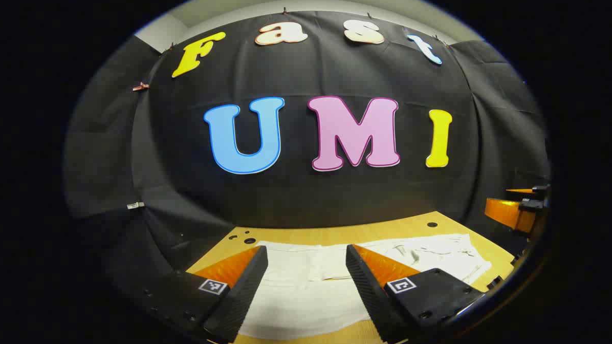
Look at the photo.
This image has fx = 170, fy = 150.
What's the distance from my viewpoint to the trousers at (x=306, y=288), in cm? I'd say 35.3 cm.
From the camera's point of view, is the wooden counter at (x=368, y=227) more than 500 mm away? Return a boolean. true
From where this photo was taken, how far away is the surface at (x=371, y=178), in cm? Depth: 61.9 cm.
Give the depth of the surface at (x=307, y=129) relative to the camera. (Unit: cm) It's roughly 57.2 cm from the lens.
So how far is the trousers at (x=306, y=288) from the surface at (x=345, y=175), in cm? Close to 47.0 cm.
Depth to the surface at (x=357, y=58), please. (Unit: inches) Depth: 19.2 in.
